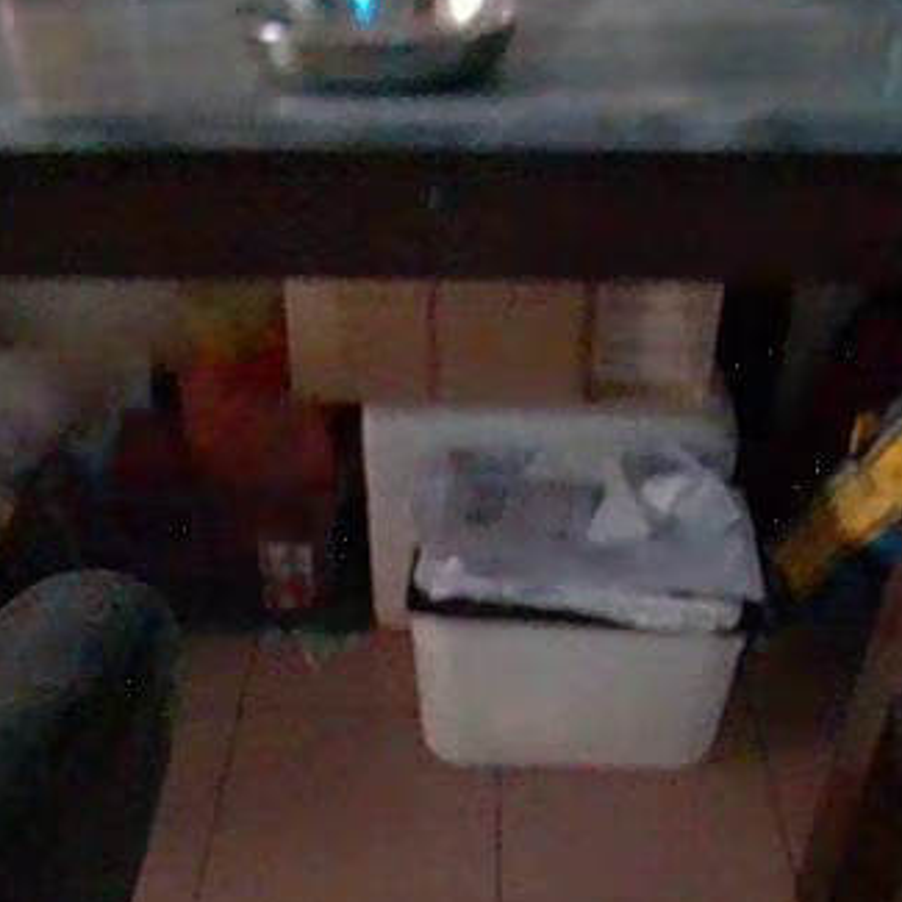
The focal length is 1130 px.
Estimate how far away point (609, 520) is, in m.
1.00
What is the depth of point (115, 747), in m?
0.08
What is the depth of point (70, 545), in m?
1.21
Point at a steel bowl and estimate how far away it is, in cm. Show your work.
Location: (326, 45)
Opposite edges: (254, 25), (512, 35)
Size in the image = sqrt((512 - 254)**2 + (35 - 25)**2) = 258 px
True size ~ 12.7 cm
Distance from the camera = focal length * true size / size in the image = 1130 * 12.7 / 258 = 55.6 cm
